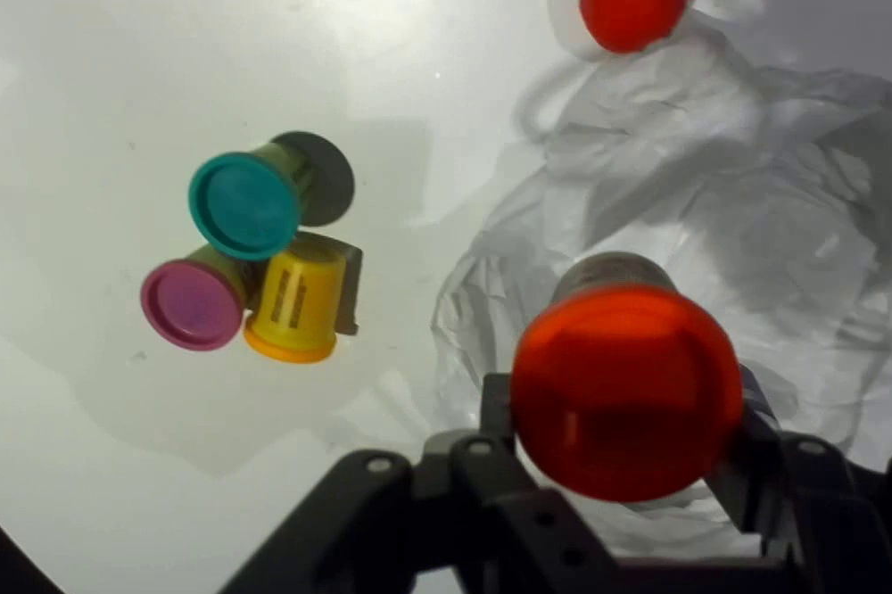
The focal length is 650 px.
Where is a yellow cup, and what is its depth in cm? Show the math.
Pixel: (290, 328)
Edges: (280, 360), (324, 243)
Apparent span = √((324 - 280)² + (360 - 243)²) = 125 px
Real span ≈ 6.7 cm
Depth = focal length · real span / apparent span = 650 · 6.7 / 125 = 34.8 cm
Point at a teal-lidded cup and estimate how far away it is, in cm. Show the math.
Pixel: (251, 188)
Edges: (243, 152), (269, 257)
Apparent span = √((269 - 243)² + (257 - 152)²) = 108 px
Real span ≈ 4.9 cm
Depth = focal length · real span / apparent span = 650 · 4.9 / 108 = 29.5 cm
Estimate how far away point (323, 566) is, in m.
0.09
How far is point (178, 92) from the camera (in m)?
0.33
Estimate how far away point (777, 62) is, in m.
0.30
